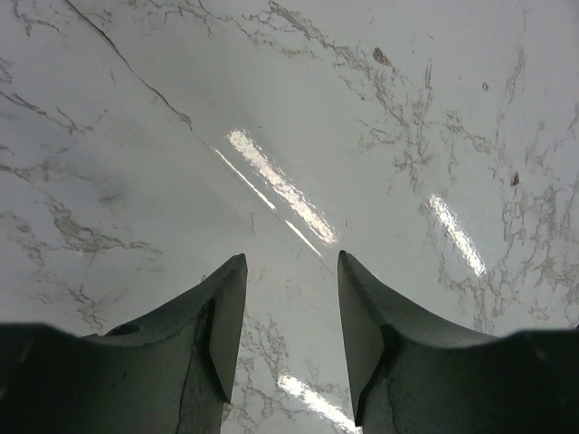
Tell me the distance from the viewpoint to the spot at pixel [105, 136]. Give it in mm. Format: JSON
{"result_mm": 159}
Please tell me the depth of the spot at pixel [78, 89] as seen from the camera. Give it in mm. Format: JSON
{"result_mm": 151}
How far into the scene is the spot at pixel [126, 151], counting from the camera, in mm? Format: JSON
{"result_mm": 164}
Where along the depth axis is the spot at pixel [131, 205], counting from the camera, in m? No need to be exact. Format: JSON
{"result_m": 0.17}
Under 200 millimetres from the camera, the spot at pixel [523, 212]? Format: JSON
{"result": false}
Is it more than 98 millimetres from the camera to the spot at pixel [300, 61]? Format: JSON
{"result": true}
